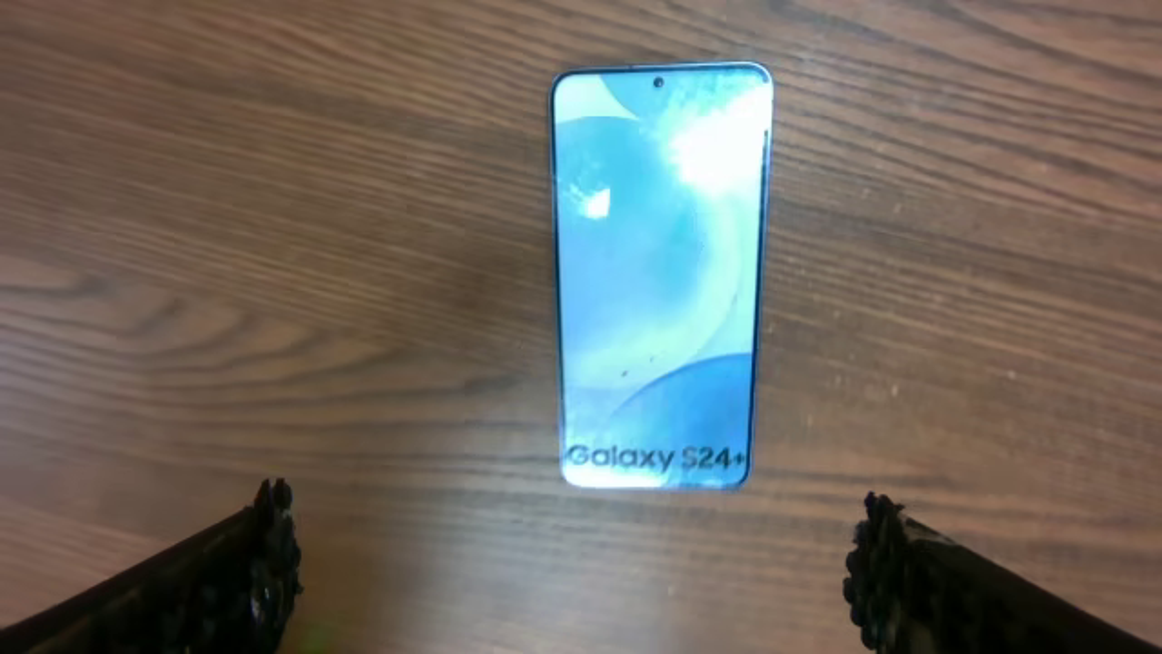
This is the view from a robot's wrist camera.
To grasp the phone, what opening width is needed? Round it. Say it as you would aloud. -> Seven centimetres.
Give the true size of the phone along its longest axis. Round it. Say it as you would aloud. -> Sixteen centimetres.
